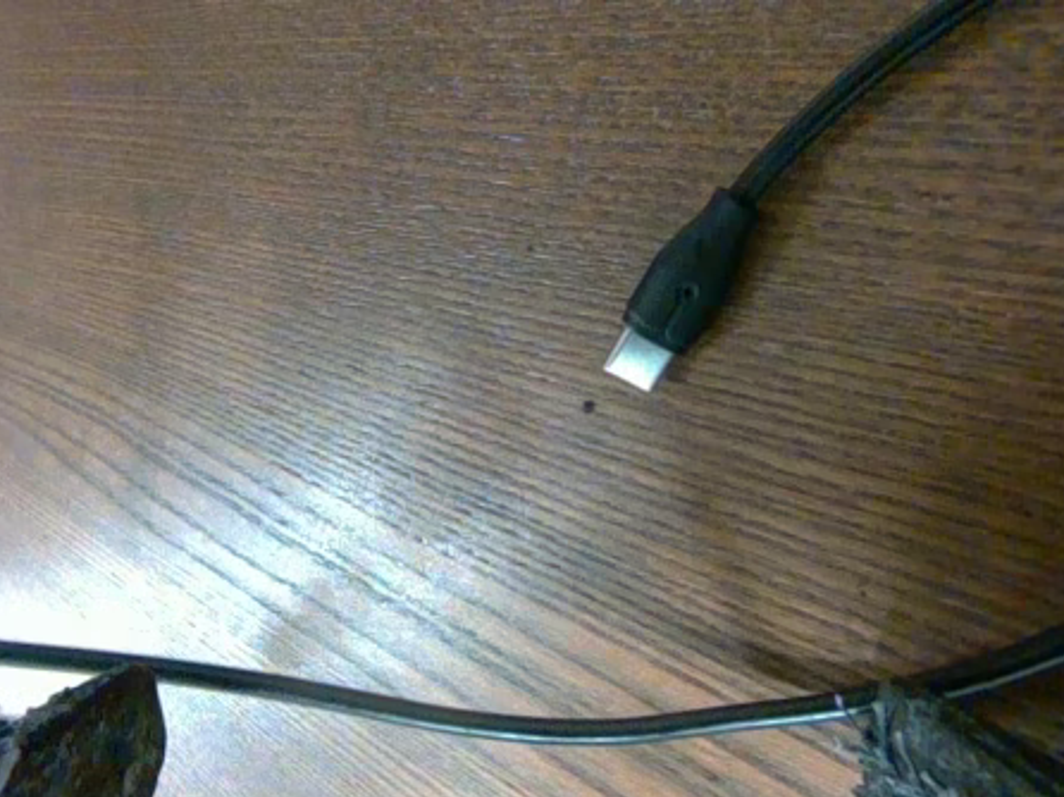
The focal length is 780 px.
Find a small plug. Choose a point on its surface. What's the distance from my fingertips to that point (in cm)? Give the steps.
Where the fingertips would meet: pixel (521, 713), depth: about 9.5 cm
Small plug: pixel (681, 294), depth: about 10.1 cm
Ahead = object depth - fingertip depth = 10.1 - 9.5 = 0.6 cm
Right of the fingertips: about 2.1 cm
Down from the fingertips: about -5.2 cm
Total distance = sqrt(ahead^2 + right^2 + down^2) = sqrt(0.6^2 + 2.1^2 + (-5.2)^2) = 5.6 cm
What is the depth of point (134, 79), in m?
0.186
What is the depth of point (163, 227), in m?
0.187
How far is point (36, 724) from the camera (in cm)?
7.4
